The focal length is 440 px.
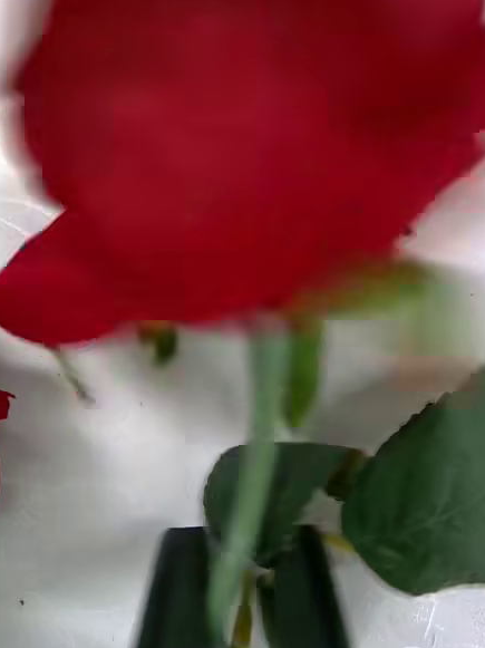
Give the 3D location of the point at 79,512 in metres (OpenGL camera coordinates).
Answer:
(-0.041, -0.048, -0.110)

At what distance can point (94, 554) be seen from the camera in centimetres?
11.0

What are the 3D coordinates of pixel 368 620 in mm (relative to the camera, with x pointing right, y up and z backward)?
(31, -72, -107)

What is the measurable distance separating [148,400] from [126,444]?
0.012 m

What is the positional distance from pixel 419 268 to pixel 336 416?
41 mm

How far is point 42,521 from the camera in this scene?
110mm

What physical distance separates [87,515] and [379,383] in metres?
0.080

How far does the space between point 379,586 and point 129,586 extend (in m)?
0.062

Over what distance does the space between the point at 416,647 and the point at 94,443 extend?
93mm

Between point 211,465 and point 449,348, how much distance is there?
0.065m

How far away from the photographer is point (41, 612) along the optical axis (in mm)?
111

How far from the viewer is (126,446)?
109mm

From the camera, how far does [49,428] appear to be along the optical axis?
110mm

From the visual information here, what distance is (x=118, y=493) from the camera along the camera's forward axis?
11.0cm

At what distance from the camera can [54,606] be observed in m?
0.111

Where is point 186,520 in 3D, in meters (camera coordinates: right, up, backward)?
(-0.014, -0.049, -0.109)

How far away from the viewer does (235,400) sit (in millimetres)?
108

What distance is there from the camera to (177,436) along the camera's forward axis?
0.109 metres
